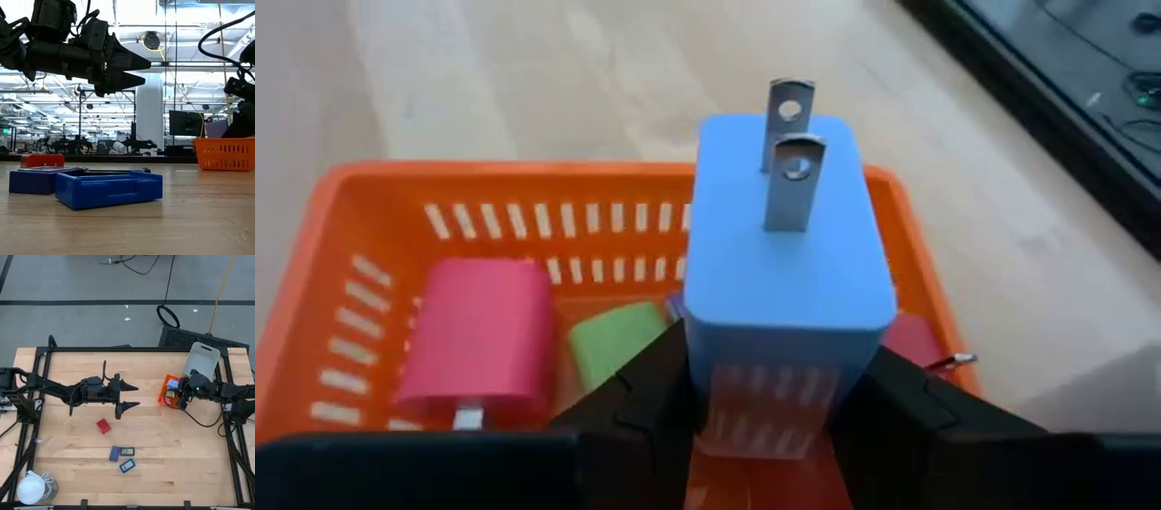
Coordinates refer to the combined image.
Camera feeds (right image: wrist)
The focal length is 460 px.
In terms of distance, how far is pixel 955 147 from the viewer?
235 mm

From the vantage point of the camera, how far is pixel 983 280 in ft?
0.644

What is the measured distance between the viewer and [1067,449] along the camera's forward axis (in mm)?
38

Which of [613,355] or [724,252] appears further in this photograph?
[613,355]

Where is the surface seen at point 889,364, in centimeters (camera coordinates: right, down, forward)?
(3.1, 1.8, 7.8)

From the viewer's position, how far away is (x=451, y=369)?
0.112 metres

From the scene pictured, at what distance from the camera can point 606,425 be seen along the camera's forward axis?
59 millimetres

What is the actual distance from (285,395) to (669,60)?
0.203 m

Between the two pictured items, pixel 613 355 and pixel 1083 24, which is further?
pixel 1083 24

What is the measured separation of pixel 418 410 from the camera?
11.3 centimetres

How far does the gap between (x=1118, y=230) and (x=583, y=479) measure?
11.29 inches

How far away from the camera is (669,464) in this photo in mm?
71

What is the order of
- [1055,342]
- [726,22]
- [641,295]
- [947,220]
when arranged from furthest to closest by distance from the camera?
[726,22], [947,220], [1055,342], [641,295]

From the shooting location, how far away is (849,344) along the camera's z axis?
0.062 meters

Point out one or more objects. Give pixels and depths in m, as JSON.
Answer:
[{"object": "pale blue plug cube", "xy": [782, 269], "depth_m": 0.063}, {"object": "prongs", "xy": [791, 205], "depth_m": 0.065}]

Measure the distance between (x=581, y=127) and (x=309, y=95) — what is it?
0.362ft

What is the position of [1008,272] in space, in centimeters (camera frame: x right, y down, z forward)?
(13.2, 0.6, 20.1)

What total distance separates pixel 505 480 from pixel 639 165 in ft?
0.320
